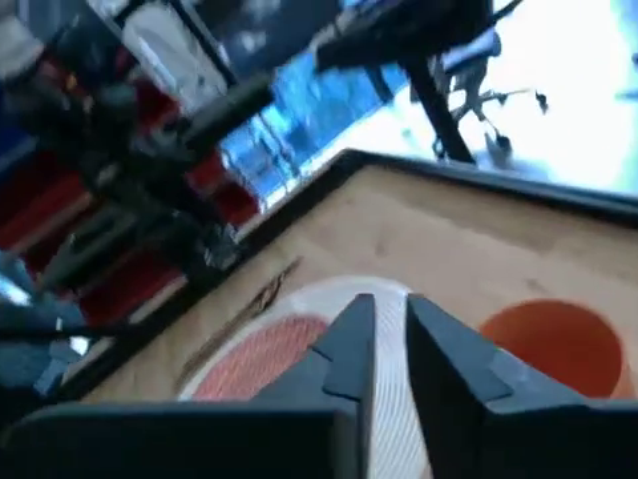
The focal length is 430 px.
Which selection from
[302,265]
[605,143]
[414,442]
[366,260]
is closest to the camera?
[414,442]

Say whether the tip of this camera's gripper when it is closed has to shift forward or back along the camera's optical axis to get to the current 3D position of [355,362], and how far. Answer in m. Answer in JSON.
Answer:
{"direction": "back", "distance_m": 0.039}

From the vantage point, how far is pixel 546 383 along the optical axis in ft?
0.201

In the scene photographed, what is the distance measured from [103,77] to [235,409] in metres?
1.419

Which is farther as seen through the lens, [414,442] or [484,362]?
[414,442]

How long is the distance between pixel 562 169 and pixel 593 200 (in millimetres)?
1581

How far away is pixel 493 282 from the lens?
0.399 m

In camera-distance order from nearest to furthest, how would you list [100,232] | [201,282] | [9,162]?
[201,282] → [100,232] → [9,162]

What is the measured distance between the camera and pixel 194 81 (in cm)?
233.9

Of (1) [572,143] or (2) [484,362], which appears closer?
(2) [484,362]

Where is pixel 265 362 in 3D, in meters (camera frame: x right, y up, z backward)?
(-0.061, -0.142, -0.504)

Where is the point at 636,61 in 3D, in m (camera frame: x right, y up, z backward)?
(1.601, 0.898, -2.039)

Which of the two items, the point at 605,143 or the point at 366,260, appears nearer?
the point at 366,260

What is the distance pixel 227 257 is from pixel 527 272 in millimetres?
551

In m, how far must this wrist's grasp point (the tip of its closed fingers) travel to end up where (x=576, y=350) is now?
0.161

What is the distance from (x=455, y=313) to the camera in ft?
1.308

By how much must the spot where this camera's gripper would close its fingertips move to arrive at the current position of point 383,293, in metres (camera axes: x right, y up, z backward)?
(0.054, -0.042, -0.378)

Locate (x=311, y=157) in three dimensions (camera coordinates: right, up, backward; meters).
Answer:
(-0.054, 0.703, -3.749)

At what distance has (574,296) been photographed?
335mm

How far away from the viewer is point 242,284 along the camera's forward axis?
2.427 ft

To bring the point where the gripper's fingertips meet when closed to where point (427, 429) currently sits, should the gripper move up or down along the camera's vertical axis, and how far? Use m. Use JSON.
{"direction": "down", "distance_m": 0.019}

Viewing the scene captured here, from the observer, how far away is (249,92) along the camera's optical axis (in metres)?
1.077

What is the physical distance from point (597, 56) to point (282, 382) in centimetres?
294.6

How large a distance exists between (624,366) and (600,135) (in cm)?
199.0

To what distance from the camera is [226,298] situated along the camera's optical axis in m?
0.736

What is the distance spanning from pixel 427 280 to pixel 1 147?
7.399 ft

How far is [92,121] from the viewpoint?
0.610m
